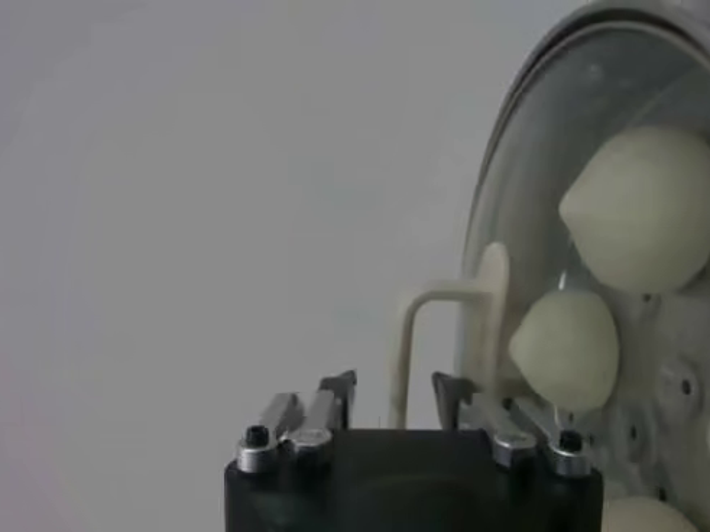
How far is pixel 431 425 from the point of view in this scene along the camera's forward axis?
1.718 feet

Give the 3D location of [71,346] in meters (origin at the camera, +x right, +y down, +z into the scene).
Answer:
(-0.297, 0.085, 0.514)

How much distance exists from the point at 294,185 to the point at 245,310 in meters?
0.14

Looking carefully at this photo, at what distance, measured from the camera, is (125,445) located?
52.3 cm

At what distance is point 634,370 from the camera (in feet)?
0.80

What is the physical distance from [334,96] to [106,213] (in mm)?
265

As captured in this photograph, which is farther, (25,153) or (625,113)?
(25,153)

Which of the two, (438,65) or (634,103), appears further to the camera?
(438,65)

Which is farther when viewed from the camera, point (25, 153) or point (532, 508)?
point (25, 153)

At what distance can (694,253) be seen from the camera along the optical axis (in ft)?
0.64

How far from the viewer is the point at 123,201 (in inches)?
19.80

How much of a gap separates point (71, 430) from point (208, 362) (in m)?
0.17

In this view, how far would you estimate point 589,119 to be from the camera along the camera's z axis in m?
0.24

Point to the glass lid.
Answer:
[525, 174]

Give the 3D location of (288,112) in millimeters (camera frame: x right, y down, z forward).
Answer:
(-67, -158, 493)

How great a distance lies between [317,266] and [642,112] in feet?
1.11

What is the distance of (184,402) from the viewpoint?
51.7 cm

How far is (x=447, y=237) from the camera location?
49.8 centimetres
